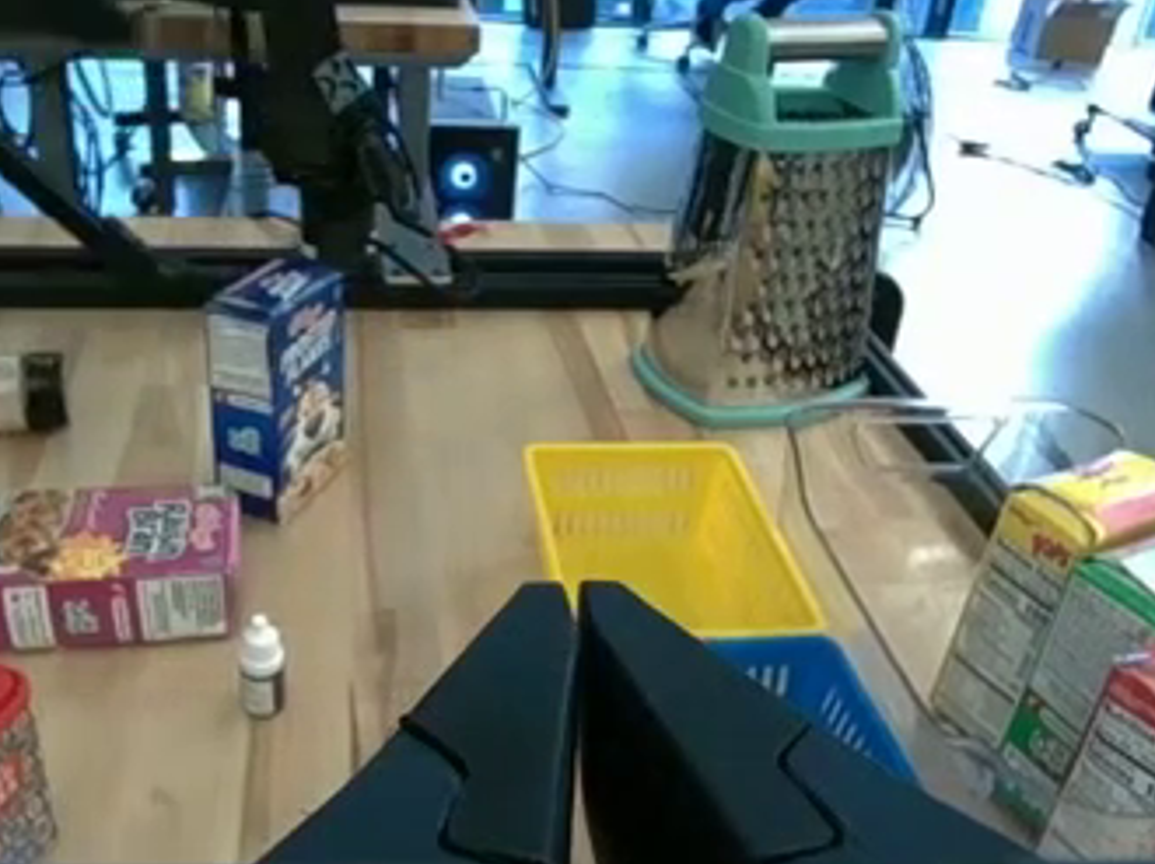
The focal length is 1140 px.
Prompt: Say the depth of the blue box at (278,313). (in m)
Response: Approximately 0.562 m.

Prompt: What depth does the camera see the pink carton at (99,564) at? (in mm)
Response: Approximately 512 mm.

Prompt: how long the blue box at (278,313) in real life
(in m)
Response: Approximately 0.137 m.

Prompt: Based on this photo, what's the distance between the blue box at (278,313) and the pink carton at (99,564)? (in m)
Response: Approximately 0.148 m.

